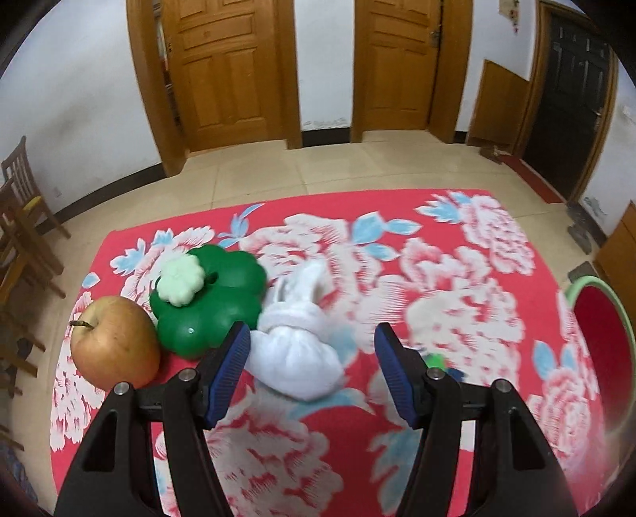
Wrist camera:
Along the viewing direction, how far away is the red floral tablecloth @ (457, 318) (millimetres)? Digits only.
163
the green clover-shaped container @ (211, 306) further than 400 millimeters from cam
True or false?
false
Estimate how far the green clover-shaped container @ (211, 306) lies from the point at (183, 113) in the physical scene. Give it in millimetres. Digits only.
1936
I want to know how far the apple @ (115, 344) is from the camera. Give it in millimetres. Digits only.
100
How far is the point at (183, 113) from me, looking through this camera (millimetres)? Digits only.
1388
